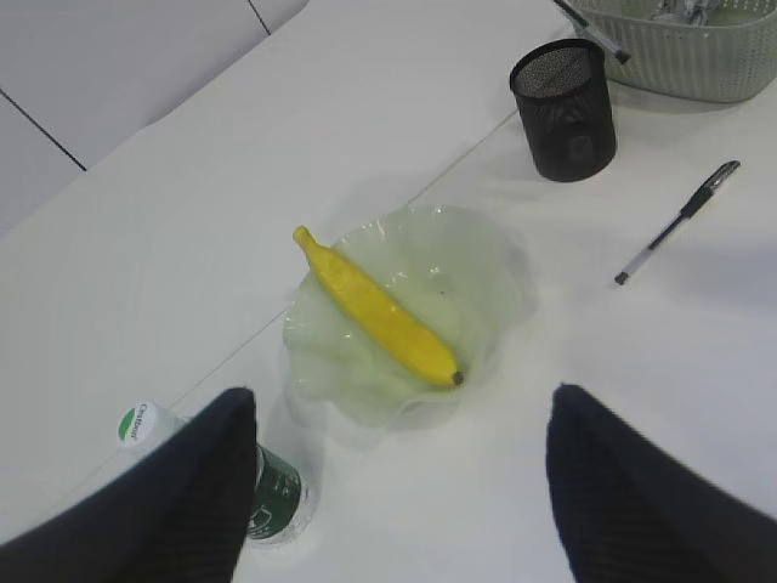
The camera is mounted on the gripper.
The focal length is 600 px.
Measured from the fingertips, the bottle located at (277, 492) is 35.4 cm away.
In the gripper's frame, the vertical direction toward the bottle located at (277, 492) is down.
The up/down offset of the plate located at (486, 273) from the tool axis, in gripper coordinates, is 11.9 cm down.
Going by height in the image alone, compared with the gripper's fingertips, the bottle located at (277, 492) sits lower.
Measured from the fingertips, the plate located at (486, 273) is 42.0 cm away.
